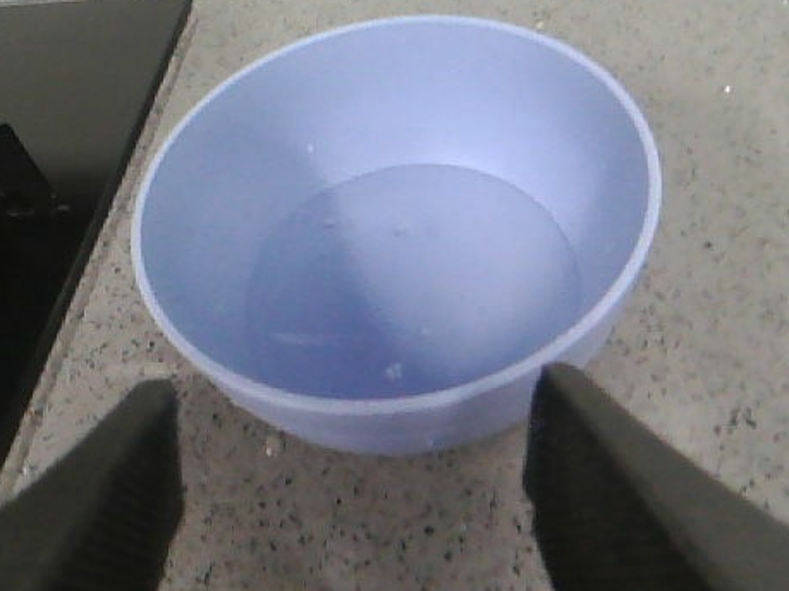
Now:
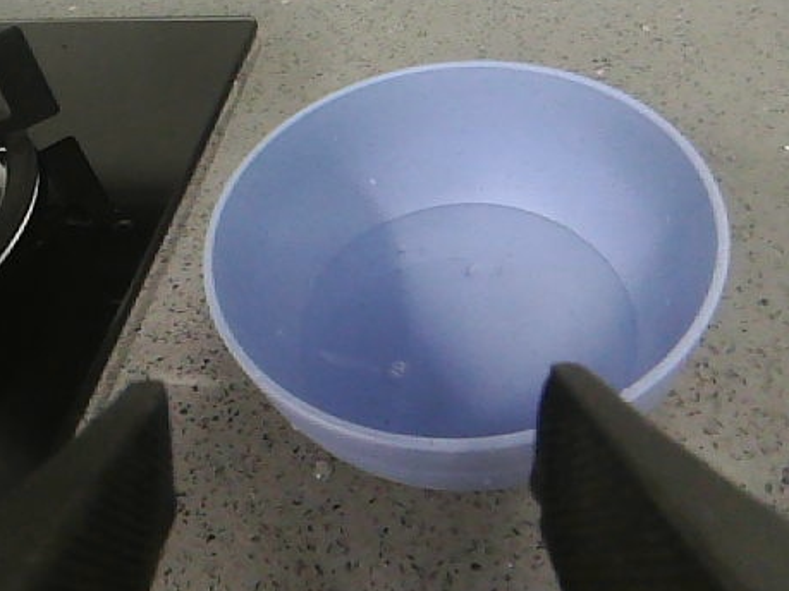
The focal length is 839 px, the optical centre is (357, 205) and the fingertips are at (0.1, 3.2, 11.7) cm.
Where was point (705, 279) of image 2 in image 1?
[638, 224]
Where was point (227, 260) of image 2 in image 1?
[159, 238]
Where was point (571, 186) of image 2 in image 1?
[511, 141]
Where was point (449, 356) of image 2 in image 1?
[396, 319]
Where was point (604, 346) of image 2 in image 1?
[550, 299]
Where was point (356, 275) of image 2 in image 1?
[299, 246]
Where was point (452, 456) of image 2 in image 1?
[401, 417]
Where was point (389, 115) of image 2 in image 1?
[322, 79]
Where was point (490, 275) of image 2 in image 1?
[435, 236]
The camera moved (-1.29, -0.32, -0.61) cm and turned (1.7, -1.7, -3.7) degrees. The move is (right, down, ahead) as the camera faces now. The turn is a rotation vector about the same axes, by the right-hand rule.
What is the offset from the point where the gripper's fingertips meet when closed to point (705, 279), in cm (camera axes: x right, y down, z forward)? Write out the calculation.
Match in image 1: (638, 224)
Lens distortion: small
Corrected for the turn = (638, 224) rotated by (-1.7, 1.7, 3.7) degrees = (664, 268)
Parallax in x = 664 - 705 = -41 px
Pixels from centre = 664 - 357 = 307 px
Depth = (focal length · move right - pixels from centre · move ahead) / parallax = (839 · (-1.29) - 307 · (-0.61)) / (-41) = (-1082.31 - (-187.27)) / (-41) = -895.04 / (-41) = 21.8 cm
Right of the camera = (x - centre x) · depth / focal length = (705 - 357) · 21.8 / 839 = 9.0 cm
Down from the camera = (y - centre y) · depth / focal length = (279 - 205) · 21.8 / 839 = 1.9 cm
From the fingertips = (right, down, depth) - fingertips = (9.0, 1.9, 21.8) - (0.1, 3.2, 11.7) = (8.9, -1.3, 10.1) cm
Would the fingertips close on that exact spot? no
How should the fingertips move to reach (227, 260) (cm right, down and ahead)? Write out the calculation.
Match in image 1: (159, 238)
Lens distortion: small
Corrected for the turn = (159, 238) rotated by (-1.7, 1.7, 3.7) degrees = (182, 251)
Parallax in x = 182 - 227 = -45 px
Pixels from centre = 182 - 357 = -175 px
Depth = (focal length · move right - pixels from centre · move ahead) / parallax = (839 · (-1.29) - (-175) · (-0.61)) / (-45) = (-1082.31 - 106.75) / (-45) = -1189.06 / (-45) = 26.4 cm
Right of the camera = (x - centre x) · depth / focal length = (227 - 357) · 26.4 / 839 = -4.1 cm
Down from the camera = (y - centre y) · depth / focal length = (260 - 205) · 26.4 / 839 = 1.7 cm
From the fingertips = (right, down, depth) - fingertips = (-4.1, 1.7, 26.4) - (0.1, 3.2, 11.7) = (-4.2, -1.5, 14.7) cm
Would the fingertips close on that exact spot? no
